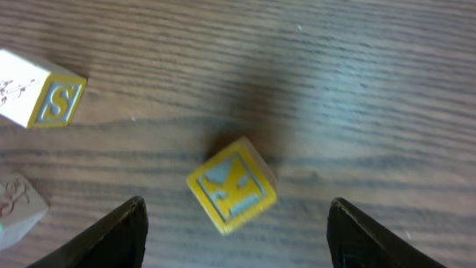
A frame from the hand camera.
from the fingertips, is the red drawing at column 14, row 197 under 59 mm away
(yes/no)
No.
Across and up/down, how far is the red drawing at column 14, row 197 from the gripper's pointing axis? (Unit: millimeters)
120 mm to the left and 36 mm down.
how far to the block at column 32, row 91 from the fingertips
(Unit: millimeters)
114 mm.
